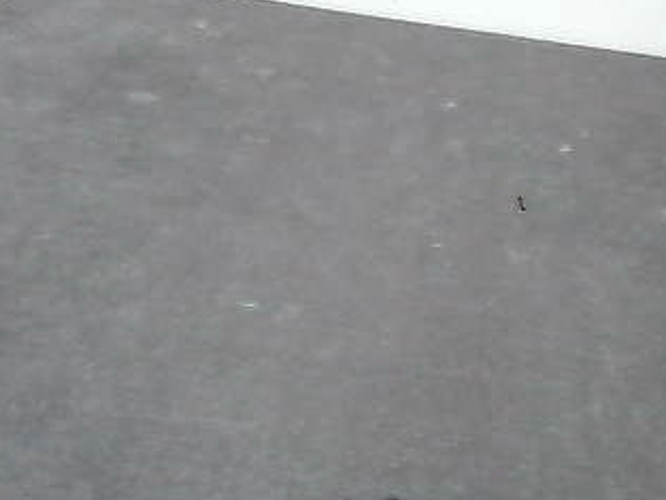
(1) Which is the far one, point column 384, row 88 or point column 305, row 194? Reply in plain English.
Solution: It's point column 384, row 88.
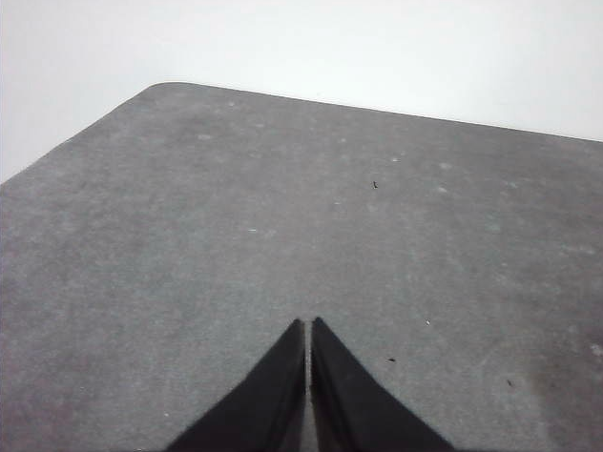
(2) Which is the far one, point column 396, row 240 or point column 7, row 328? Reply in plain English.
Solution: It's point column 396, row 240.
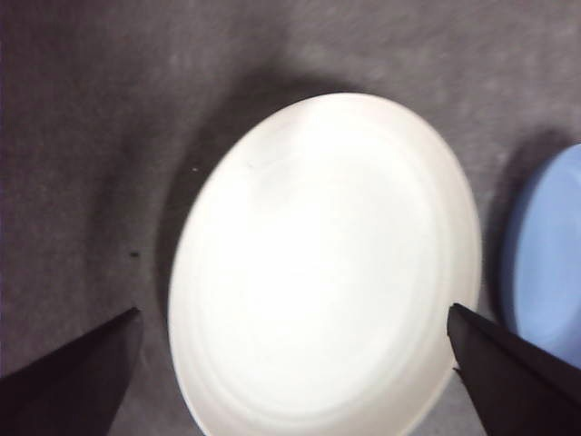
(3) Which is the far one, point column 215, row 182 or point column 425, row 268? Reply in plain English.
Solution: It's point column 425, row 268.
